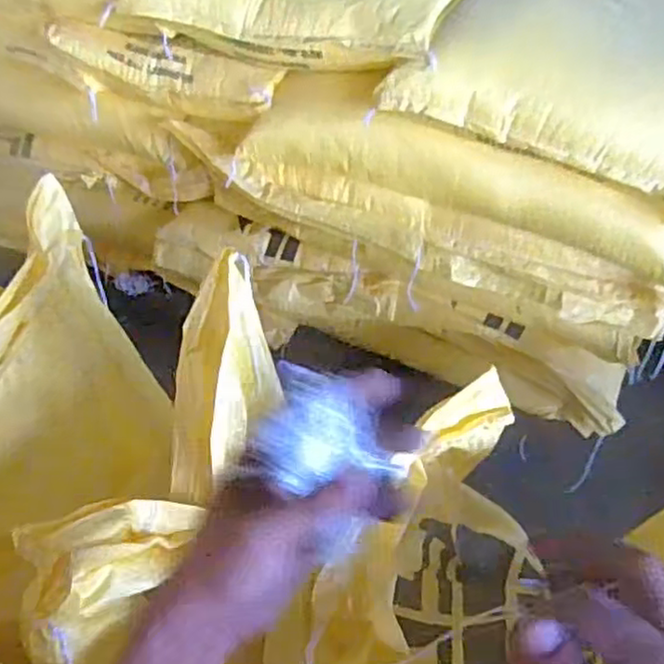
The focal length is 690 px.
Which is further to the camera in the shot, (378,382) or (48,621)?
(48,621)

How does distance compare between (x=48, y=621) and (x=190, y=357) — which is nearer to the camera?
(x=48, y=621)

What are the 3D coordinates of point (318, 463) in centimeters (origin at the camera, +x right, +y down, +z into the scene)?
(-0.8, 6.6, 33.3)

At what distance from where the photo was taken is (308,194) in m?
0.983

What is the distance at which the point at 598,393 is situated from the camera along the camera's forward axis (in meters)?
0.987

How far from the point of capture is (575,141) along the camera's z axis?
0.791 meters

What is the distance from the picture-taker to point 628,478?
1831mm

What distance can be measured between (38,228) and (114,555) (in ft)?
1.303

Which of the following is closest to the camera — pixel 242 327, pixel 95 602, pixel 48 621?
pixel 48 621

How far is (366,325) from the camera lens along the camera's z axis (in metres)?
1.094

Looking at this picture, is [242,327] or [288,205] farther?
[288,205]

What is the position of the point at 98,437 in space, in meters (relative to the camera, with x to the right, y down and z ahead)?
(-0.250, 0.115, 0.703)

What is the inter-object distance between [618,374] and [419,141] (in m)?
0.412

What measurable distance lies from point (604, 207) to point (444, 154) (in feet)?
0.633

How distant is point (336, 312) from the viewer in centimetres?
110.6

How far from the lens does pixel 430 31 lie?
85.1cm

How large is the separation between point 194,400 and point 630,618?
0.376 meters

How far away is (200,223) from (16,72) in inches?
16.49

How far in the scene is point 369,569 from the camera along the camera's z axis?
0.500 m

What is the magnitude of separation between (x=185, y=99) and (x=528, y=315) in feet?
1.909

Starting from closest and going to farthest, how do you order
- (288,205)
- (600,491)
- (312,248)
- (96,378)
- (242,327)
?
(242,327) → (96,378) → (288,205) → (312,248) → (600,491)

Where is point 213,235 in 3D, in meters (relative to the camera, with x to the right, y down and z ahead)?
(-0.200, -0.151, 1.146)

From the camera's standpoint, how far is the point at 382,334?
1096 mm
